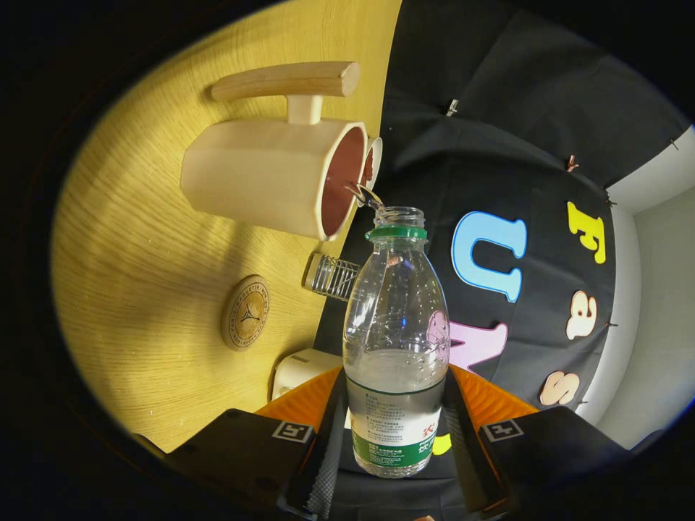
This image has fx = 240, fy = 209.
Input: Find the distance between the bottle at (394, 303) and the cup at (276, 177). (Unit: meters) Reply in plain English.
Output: That's roughly 0.088 m.
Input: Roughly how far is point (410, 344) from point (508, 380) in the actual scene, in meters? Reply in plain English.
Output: About 0.840 m, straight-line.
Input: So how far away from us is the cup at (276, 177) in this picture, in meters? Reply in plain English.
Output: Somewhere near 0.105 m.
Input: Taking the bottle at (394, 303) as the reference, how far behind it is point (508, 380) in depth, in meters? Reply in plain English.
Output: Close to 0.482 m.
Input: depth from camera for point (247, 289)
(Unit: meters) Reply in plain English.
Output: That's 0.241 m.
